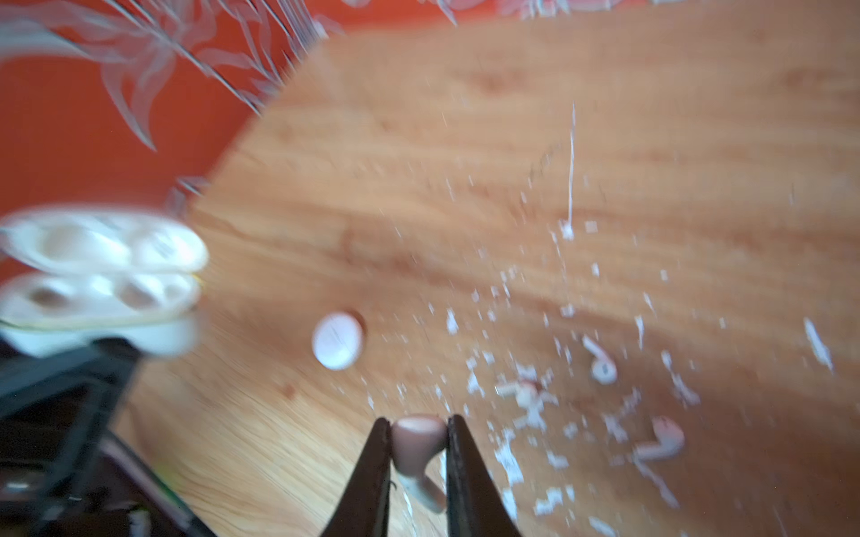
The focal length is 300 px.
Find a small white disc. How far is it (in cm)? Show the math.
Location: (337, 341)
Endpoints: (311, 341), (363, 341)
Size in pixels = 363 - 311 = 52 px
Physical size ~ 5.2 cm
Depth = focal length * physical size / size in pixels = 300 * 5.2 / 52 = 30.0 cm
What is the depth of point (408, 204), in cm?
36.9
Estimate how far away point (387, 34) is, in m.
0.575
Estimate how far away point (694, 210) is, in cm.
27.0
